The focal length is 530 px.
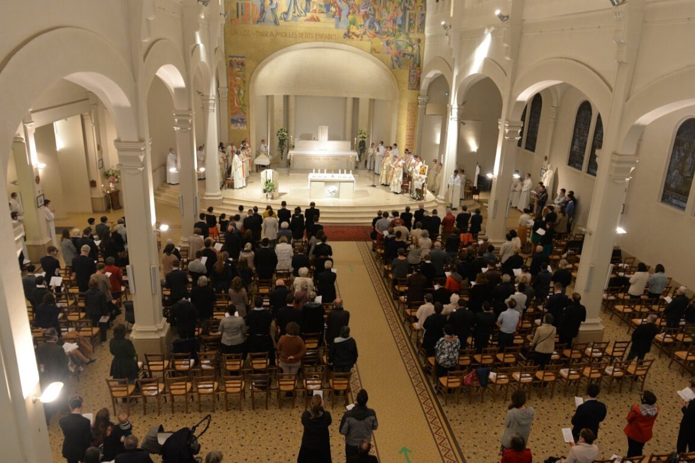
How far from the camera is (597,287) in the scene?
10971mm

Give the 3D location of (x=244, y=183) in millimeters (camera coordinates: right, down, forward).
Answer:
(-4151, -1925, 21363)

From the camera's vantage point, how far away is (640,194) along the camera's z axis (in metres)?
15.3

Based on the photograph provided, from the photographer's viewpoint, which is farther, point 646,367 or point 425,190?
point 425,190

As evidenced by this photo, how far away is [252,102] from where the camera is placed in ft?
73.5

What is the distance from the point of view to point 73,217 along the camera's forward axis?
18174 mm

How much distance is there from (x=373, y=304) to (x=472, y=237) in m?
4.00

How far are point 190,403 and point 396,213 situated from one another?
7.81 meters

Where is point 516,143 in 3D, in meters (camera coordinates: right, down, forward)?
(4.90, -2.57, 15.33)

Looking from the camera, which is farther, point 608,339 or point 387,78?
point 387,78

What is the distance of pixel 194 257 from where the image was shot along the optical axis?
12.3 m

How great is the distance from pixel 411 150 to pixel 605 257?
561 inches

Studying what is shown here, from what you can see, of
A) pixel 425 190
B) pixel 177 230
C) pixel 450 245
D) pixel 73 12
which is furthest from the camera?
pixel 425 190

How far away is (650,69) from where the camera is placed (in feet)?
29.9

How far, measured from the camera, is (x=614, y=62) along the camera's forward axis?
387 inches

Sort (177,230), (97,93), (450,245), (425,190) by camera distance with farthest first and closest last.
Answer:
1. (425,190)
2. (177,230)
3. (450,245)
4. (97,93)

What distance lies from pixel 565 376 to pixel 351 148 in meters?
18.1

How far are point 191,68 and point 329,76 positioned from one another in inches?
406

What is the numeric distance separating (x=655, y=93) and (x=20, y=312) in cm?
984

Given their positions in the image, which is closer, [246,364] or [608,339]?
[246,364]

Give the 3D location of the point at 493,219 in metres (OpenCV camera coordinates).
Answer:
(4.47, -0.38, 16.08)

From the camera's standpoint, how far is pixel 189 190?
1565 cm

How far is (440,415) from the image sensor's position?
8863 millimetres
